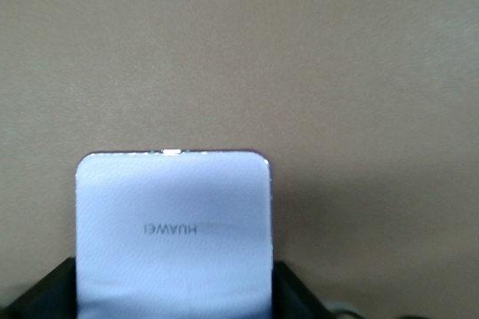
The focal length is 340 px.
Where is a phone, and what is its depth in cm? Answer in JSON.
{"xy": [174, 245], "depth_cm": 13.2}
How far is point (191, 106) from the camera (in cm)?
14.9
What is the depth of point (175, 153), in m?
0.14
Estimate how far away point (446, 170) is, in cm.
14.4
